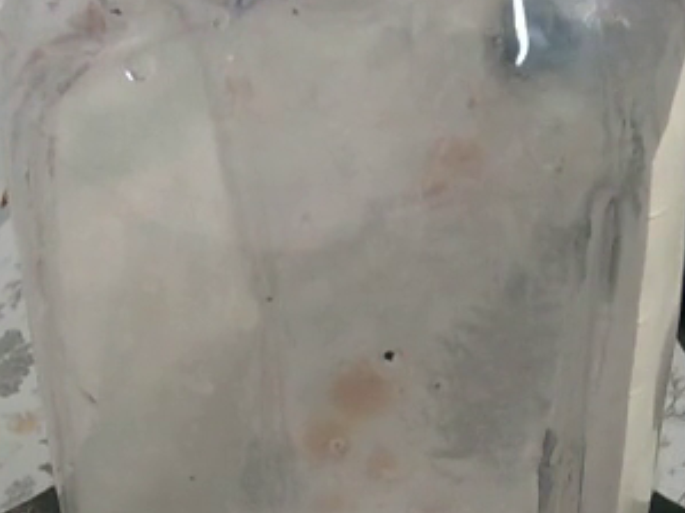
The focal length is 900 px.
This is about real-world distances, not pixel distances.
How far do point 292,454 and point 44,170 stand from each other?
0.100ft

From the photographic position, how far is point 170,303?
0.235 feet

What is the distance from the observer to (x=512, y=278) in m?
0.071

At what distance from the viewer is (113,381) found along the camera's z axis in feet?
0.249

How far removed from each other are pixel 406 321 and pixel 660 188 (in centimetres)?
2.4

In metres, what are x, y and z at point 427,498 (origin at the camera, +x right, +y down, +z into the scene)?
(0.007, 0.021, 0.075)

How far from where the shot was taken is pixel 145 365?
0.243 ft

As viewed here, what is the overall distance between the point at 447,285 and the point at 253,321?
0.051 ft

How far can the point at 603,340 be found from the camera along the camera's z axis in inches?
2.96

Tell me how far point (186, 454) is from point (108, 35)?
0.035 m

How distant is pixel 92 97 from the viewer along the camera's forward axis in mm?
70

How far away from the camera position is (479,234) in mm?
69

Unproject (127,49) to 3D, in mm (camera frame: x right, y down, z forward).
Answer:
(-16, -16, 70)

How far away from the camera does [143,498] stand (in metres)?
0.079

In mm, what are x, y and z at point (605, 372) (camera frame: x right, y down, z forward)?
(23, 10, 76)

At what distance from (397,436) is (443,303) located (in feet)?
0.039

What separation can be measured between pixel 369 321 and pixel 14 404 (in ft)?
1.776

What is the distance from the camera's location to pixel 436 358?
0.072 metres
